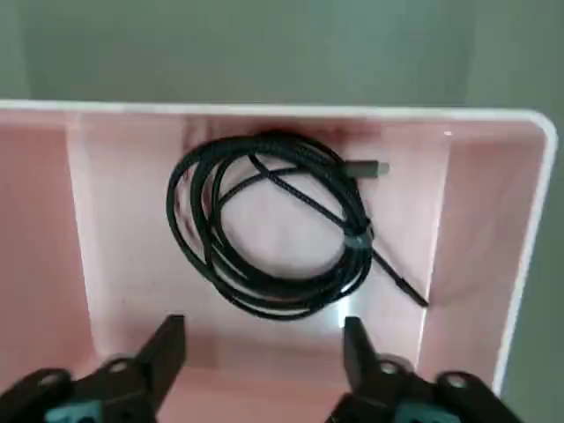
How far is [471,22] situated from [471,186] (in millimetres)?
107

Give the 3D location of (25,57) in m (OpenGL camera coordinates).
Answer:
(-0.202, 0.124, -0.266)

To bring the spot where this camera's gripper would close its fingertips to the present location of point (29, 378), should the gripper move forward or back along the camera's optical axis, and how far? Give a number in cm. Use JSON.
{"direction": "back", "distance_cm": 6.1}

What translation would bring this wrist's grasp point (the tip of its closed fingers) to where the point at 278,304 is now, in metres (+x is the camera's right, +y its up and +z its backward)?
(0.004, -0.019, -0.115)

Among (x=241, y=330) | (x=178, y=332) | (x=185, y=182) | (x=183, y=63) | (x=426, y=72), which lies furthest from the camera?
(x=241, y=330)

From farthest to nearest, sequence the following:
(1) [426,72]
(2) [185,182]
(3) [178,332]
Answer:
(2) [185,182] → (1) [426,72] → (3) [178,332]

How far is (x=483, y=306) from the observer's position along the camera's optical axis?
183 mm

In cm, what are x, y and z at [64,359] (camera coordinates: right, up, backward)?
(-19.4, -12.7, -30.0)

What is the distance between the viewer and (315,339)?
0.289 metres

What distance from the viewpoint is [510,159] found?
0.163m

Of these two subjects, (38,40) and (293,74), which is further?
(38,40)

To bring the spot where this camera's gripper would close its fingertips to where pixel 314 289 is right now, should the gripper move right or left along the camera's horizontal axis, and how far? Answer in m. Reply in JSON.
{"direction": "right", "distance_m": 0.032}

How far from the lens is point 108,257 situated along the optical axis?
0.300 metres

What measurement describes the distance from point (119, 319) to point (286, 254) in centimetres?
17.3

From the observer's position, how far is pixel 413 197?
24.8 cm

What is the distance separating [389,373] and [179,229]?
8.51 inches

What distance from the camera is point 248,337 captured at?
0.298 metres

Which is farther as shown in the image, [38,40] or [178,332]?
[38,40]

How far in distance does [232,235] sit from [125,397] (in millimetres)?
198

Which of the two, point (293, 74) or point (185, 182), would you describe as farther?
point (185, 182)

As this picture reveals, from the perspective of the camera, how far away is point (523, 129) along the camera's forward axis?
0.147 m

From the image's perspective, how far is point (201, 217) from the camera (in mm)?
266

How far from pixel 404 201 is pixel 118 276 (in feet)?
0.821

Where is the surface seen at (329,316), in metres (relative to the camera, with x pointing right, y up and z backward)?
(0.038, -0.083, -0.282)

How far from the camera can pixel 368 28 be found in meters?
0.226

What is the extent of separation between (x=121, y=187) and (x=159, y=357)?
203mm

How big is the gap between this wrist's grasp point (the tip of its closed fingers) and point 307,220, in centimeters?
12.1
